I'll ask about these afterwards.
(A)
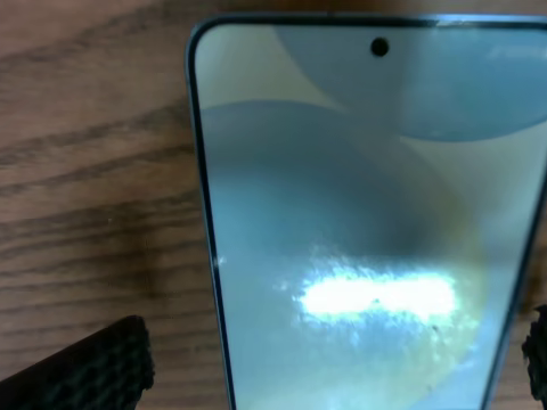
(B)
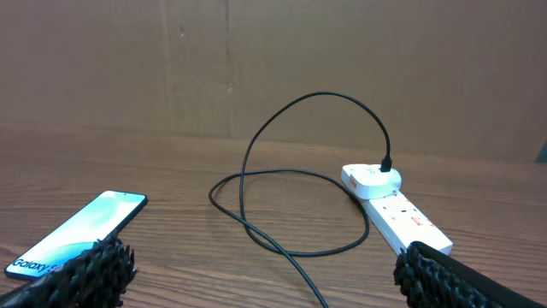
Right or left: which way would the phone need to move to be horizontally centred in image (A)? Left
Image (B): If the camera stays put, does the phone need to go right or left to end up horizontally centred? Right
